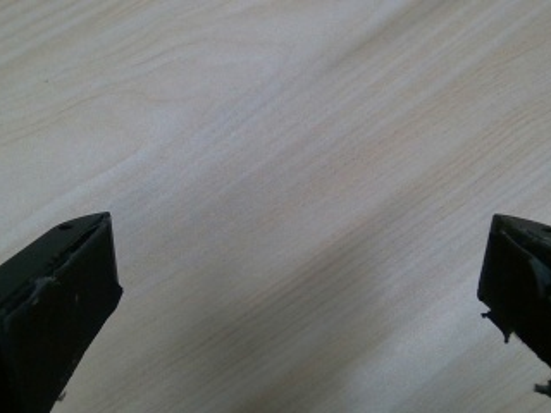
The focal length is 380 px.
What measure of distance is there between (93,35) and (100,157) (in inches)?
2.07

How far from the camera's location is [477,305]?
13.4 cm

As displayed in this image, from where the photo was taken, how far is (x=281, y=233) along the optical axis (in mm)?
135

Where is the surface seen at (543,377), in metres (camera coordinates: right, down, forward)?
(0.091, 0.059, 0.130)

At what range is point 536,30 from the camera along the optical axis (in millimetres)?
158

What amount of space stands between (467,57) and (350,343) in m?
0.122

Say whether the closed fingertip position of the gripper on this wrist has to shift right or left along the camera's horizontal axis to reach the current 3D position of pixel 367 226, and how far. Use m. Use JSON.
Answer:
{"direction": "right", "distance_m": 0.028}

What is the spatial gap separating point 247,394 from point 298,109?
0.343 feet

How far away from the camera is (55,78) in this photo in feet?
0.470

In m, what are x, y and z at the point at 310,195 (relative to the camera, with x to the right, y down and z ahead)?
(0.013, -0.004, 0.139)

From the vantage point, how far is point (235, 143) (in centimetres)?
14.1

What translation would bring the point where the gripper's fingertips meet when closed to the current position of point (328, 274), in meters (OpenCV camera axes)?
(0.013, 0.017, 0.019)

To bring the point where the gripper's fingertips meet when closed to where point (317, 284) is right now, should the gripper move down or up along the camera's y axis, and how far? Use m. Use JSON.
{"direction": "down", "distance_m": 0.020}

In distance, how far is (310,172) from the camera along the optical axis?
14.1 cm

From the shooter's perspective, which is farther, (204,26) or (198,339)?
(204,26)

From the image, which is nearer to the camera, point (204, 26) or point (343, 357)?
point (343, 357)

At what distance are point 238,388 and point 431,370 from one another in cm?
6.6

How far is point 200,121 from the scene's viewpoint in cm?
14.3

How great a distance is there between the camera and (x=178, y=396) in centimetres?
12.2

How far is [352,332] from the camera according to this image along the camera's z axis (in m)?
0.129

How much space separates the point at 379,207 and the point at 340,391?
65 millimetres

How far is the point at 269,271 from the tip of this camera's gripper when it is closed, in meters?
0.025

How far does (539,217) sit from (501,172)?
21 mm

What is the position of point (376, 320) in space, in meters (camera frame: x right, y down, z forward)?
(0.035, 0.040, 0.131)
